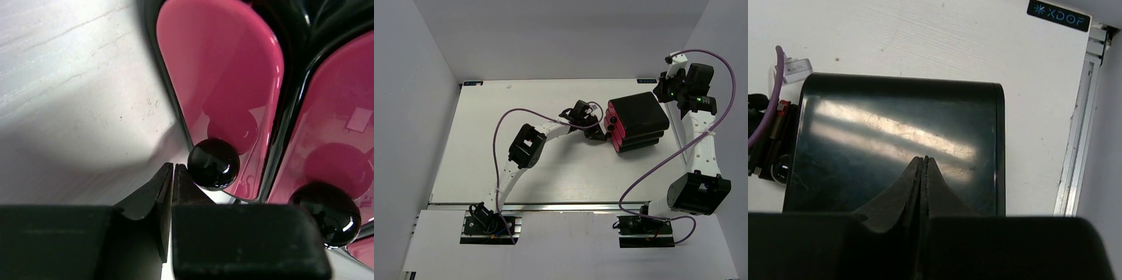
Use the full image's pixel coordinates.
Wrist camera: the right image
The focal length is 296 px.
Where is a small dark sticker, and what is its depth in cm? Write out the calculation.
Location: (1059, 14)
Edge pixels: (1027, 5), (1089, 24)
Span in the image = √((1089 - 1027)² + (24 - 5)²) = 65 px
Real span ≈ 11.1 cm
Distance = focal length · real span / span in the image = 296 · 11.1 / 65 = 50.5 cm
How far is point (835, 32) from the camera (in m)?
0.481
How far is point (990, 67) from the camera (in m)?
0.480
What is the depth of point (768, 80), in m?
0.460
